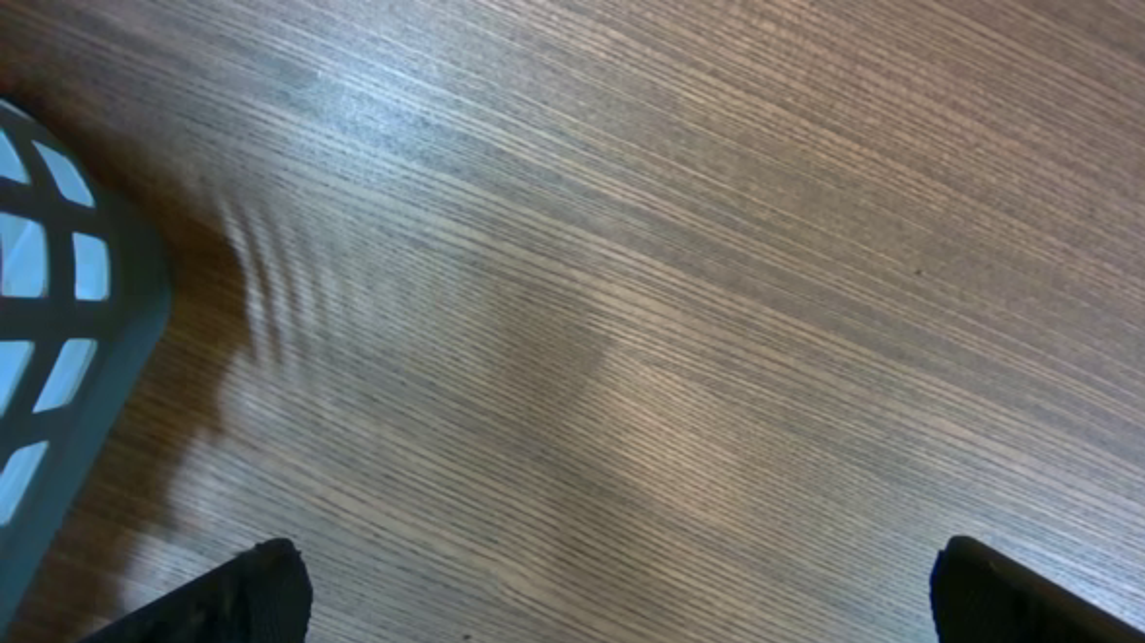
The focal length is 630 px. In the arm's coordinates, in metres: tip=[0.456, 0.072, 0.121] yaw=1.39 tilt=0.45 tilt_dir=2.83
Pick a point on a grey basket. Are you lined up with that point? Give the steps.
Grey basket: at (84, 270)
Going straight down, the gripper lands at: (597, 442)
Offset right in the image ≈ -0.136 m
Offset up in the image ≈ 0.053 m
Image right, in the arm's axes = (cos(yaw), sin(yaw)) = (cos(1.39), sin(1.39)) = (0.180, 0.984)
Image up, in the arm's axes = (-sin(yaw), cos(yaw)) = (-0.984, 0.180)
Move = offset right × image right + offset up × image up = -0.136 × (0.180, 0.984) + 0.053 × (-0.984, 0.180) = (-0.077, -0.124) m
Goal = tip + move = (0.456, 0.072) + (-0.077, -0.124) = (0.379, -0.052) m
Distance to move = √((-0.077)² + (-0.124)²) = 0.146 m
Lined up (within 0.02 m)? 0.146 ≥ 0.02, so no
